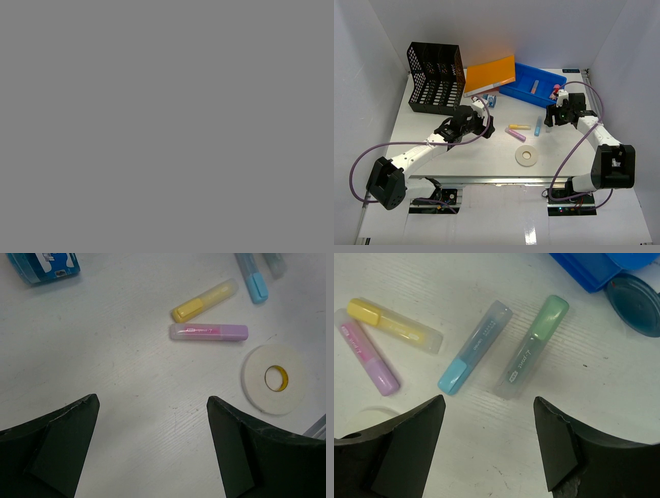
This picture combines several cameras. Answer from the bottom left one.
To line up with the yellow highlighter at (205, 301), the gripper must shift right.
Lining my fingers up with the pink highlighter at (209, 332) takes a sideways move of 7.7 cm to the right.
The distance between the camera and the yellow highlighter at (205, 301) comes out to 29.7 cm.
